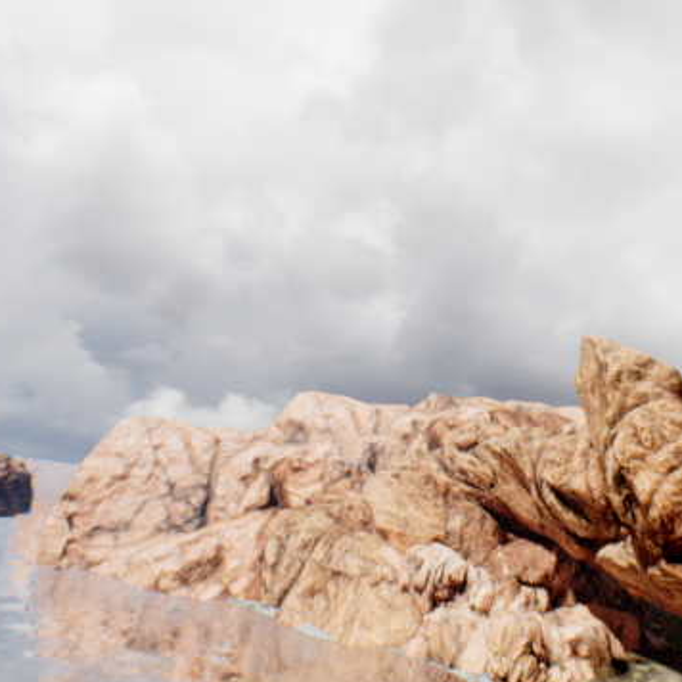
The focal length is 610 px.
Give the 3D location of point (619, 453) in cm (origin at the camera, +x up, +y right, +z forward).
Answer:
(-1185, 3021, 6420)

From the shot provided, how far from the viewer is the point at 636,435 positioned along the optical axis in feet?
211

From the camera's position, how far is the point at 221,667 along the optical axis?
8179cm

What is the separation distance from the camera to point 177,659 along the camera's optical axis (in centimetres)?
8291

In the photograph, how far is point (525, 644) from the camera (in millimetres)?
82107

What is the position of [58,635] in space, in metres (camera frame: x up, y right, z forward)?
(-34.35, -32.59, 87.50)

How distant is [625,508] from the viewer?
65673mm

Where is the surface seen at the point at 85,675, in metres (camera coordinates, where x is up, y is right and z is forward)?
(-33.61, -25.13, 75.22)

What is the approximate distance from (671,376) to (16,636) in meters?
83.0

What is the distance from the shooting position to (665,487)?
5984 cm

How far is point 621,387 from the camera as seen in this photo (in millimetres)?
70325

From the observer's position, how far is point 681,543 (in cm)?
5971

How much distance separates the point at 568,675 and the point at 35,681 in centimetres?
6102

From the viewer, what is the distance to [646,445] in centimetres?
6305
